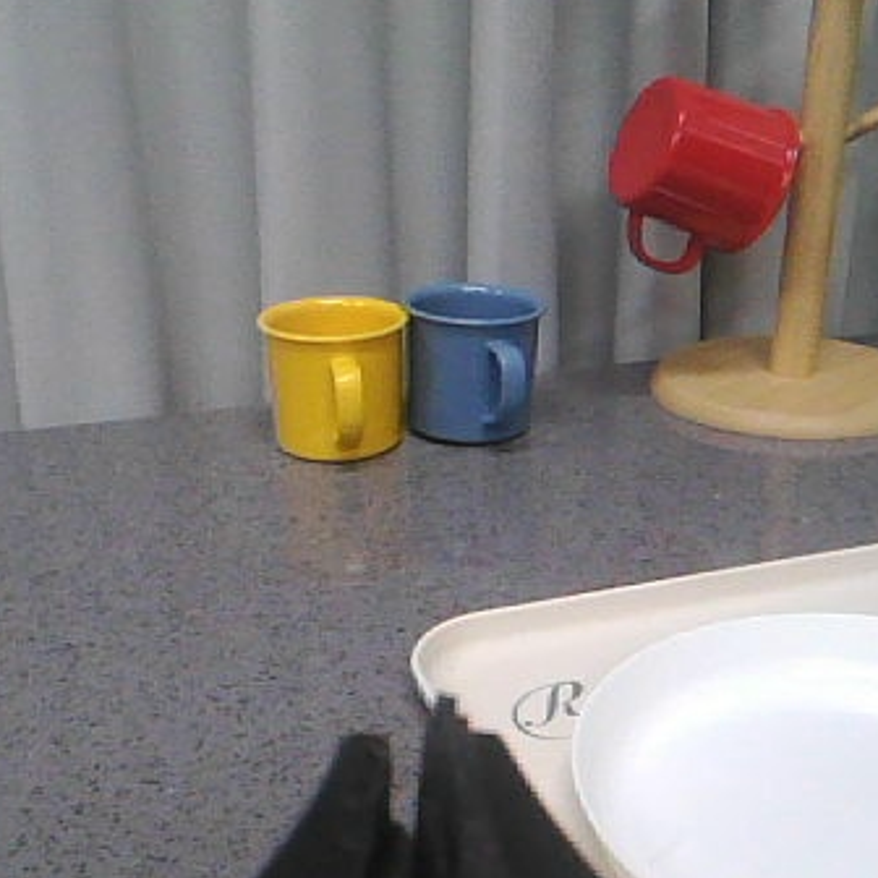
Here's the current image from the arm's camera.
the red mug_width (centimeters)	8.9
distance from camera to the red mug (centimeters)	62.0
the wooden mug tree z distance from camera (centimeters)	71.1
dist the red mug seen at (701, 158) to the wooden mug tree seen at (795, 382) (centimeters)	15.1
